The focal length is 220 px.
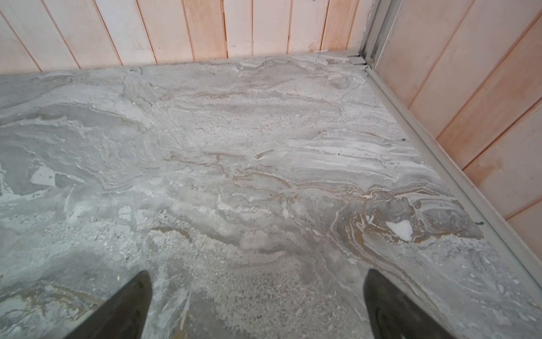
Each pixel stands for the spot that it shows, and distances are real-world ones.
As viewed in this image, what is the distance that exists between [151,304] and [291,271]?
108 mm

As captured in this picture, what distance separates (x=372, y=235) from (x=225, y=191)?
0.142 m

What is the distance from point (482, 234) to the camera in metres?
0.203

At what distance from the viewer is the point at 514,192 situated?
244 millimetres

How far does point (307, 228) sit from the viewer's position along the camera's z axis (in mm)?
201

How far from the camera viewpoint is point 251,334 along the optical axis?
15.5 cm

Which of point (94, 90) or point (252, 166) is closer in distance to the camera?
point (252, 166)

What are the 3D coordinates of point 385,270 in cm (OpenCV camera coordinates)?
(9.0, 7.4, 18.3)

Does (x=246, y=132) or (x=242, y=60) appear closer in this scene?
(x=246, y=132)

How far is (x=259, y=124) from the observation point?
285 mm

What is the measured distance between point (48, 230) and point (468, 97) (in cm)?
47.5

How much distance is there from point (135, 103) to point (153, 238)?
211mm

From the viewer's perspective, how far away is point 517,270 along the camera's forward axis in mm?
189

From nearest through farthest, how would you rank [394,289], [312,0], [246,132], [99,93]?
[394,289] < [246,132] < [99,93] < [312,0]

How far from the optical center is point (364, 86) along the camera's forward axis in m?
0.342

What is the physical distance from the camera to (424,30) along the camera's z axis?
1.037ft

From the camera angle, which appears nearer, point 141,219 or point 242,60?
point 141,219

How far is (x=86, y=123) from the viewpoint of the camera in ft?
0.914

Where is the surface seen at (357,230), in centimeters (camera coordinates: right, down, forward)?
(7.7, 5.0, 20.2)

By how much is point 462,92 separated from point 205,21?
0.389m

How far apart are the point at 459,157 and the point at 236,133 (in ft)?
0.935

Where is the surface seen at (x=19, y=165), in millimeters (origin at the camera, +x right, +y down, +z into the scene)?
(-290, -5, 235)

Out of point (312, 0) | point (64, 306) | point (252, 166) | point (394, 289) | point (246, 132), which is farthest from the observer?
point (312, 0)
